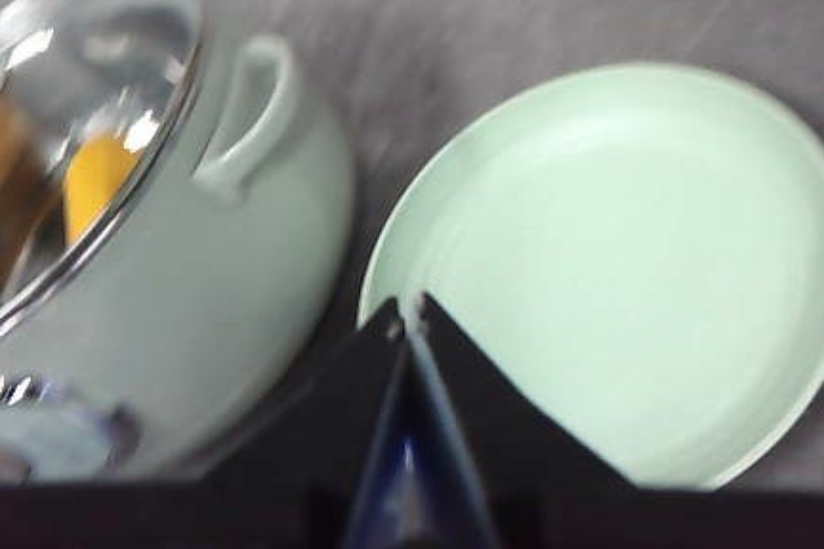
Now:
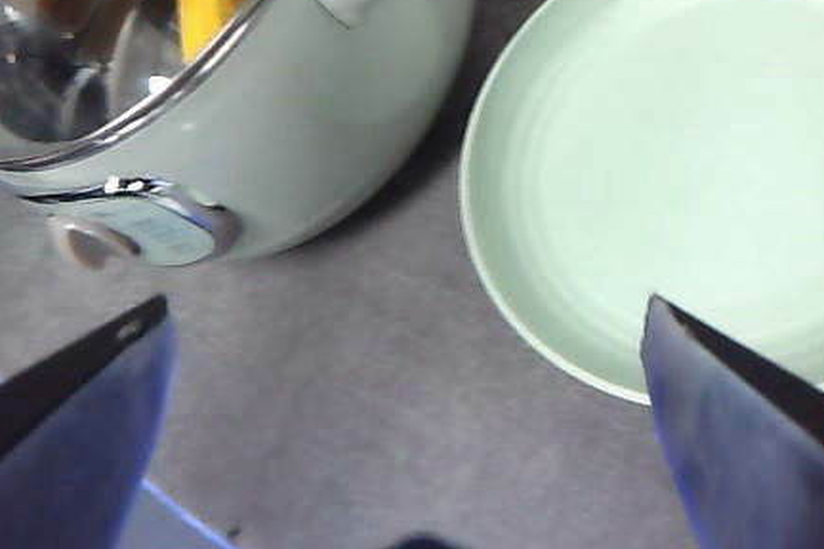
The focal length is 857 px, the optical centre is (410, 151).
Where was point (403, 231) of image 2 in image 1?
hidden
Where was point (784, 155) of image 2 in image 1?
[650, 275]
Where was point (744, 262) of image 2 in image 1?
[634, 380]
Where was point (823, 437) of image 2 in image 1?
on the gripper
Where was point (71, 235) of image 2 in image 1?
out of view
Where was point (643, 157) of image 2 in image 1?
[527, 301]
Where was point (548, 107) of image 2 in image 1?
[433, 273]
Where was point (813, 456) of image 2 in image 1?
on the gripper
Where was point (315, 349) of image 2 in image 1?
out of view
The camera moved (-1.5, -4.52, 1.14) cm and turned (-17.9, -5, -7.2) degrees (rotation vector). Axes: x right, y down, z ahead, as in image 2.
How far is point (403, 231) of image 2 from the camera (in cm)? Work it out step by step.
In image 1: hidden, so can't triangulate
Estimated depth ≈ 40.3 cm
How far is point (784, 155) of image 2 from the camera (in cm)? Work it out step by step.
In image 1: (650, 275)
Lens distortion: small
Without the rotation = (650, 275) rotated by (17.9, 5, 7.2) degrees = (732, 40)
Disparity in y = 40 - 155 = -115 px
Pixels from centre = 40 - 151 = -111 px
Depth = (focal length · move down - pixels from centre · move ahead) / disparity = (857 · (-4.52) - (-111) · 1.14) / (-115) = (-3873.64 - (-126.54)) / (-115) = -3747.1 / (-115) = 32.6 cm
